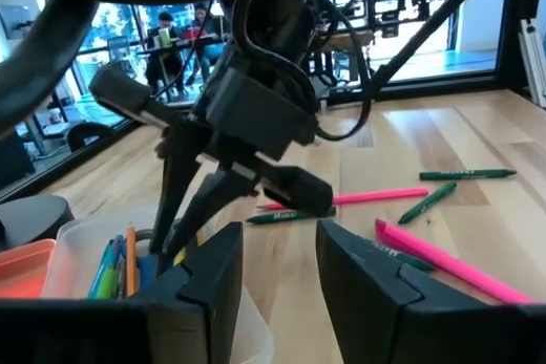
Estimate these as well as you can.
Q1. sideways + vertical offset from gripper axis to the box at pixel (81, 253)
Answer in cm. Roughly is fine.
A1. The gripper should go 17 cm left and 12 cm down.

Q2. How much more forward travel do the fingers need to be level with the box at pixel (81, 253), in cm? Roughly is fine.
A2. 18 cm in the pointing direction.

